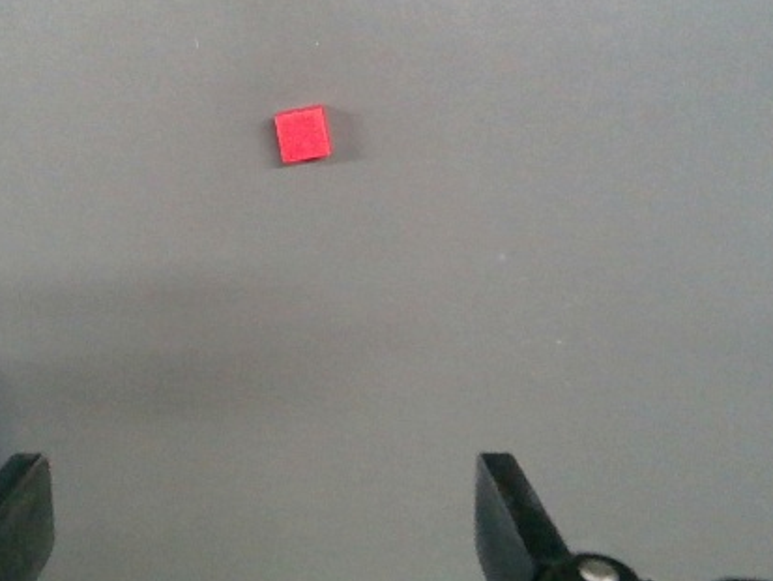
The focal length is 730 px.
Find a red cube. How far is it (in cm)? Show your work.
Position in the image: (302, 134)
Edge pixels: (298, 109), (307, 159)
Size in the image = √((307 − 298)² + (159 − 109)²) = 51 px
Real size ≈ 3.8 cm
Distance = focal length × real size ÷ size in the image = 730 × 3.8 ÷ 51 = 54.4 cm
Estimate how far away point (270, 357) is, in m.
0.606
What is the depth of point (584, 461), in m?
0.606
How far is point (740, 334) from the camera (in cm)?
57.5
